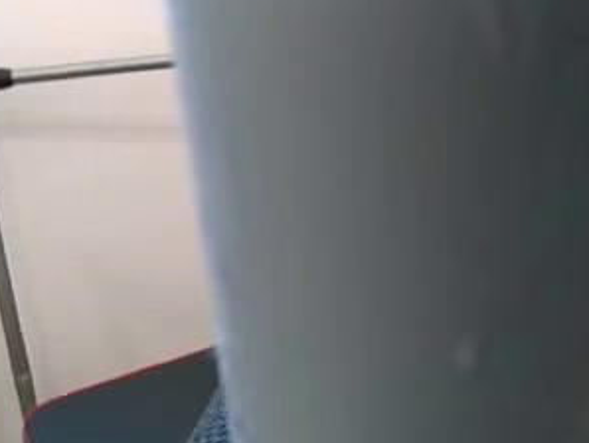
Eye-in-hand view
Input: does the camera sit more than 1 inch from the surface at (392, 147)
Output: Yep
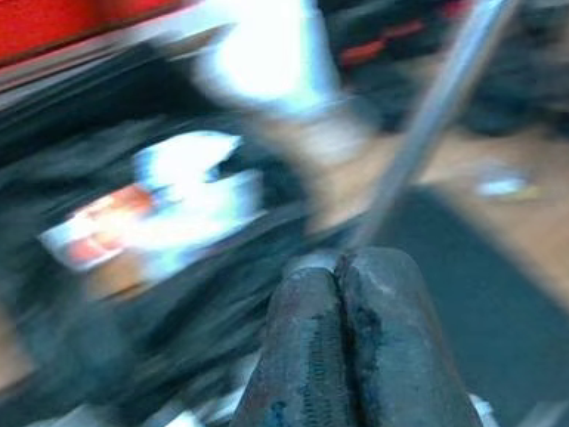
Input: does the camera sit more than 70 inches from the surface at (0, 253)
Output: Nope
